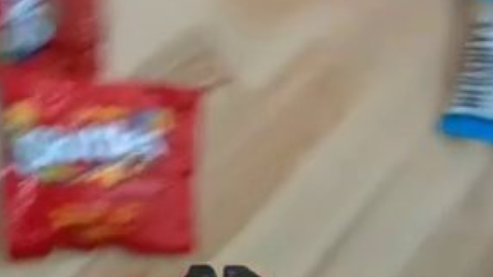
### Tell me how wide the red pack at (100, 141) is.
Approximately 7.7 cm.

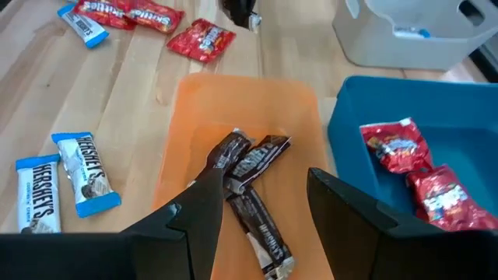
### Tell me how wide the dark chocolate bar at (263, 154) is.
Approximately 2.4 cm.

